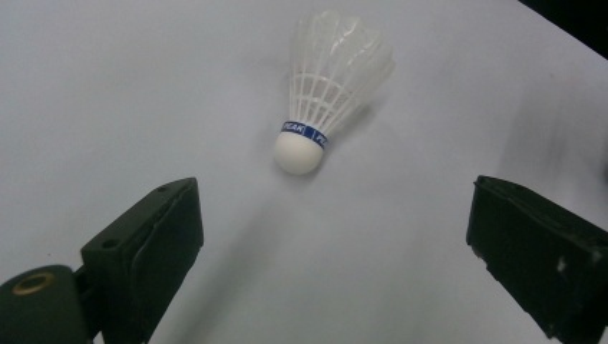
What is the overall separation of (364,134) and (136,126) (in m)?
0.133

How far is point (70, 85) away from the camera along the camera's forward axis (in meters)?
0.167

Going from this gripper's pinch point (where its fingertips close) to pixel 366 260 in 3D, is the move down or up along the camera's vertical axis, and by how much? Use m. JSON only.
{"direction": "down", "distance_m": 0.039}

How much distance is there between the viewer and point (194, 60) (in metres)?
0.194

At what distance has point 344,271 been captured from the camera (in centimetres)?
15.9

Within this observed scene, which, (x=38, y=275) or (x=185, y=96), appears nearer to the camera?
(x=38, y=275)

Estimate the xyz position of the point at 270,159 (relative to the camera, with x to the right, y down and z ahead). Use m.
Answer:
(-0.019, -0.007, 0.177)

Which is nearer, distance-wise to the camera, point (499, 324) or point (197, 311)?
point (197, 311)

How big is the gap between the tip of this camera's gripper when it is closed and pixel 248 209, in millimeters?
62

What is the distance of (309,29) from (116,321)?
14.9cm

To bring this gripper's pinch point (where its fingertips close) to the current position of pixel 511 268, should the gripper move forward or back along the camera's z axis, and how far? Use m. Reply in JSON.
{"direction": "back", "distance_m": 0.048}

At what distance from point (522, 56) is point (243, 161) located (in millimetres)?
273

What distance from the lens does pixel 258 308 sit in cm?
14.2

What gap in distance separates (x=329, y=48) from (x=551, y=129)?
20.5 centimetres

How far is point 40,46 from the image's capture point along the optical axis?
17.2 cm

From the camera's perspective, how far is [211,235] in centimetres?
15.1

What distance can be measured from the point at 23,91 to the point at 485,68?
31.7cm

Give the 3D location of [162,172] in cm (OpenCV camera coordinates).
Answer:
(-7.2, 0.0, 15.9)

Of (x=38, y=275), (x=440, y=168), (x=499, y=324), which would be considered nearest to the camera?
(x=38, y=275)

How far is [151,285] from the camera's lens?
6.9 centimetres

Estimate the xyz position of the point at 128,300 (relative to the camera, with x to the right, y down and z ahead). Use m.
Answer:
(-0.036, 0.026, 0.063)

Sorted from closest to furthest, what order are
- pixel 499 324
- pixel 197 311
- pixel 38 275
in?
pixel 38 275 < pixel 197 311 < pixel 499 324

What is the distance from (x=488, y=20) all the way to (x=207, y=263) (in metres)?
0.323

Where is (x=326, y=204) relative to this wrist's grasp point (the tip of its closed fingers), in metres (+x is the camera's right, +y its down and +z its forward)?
(0.003, 0.011, 0.060)

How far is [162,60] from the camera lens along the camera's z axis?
7.40 inches

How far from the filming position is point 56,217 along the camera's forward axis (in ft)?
0.454

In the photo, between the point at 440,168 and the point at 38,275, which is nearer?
the point at 38,275
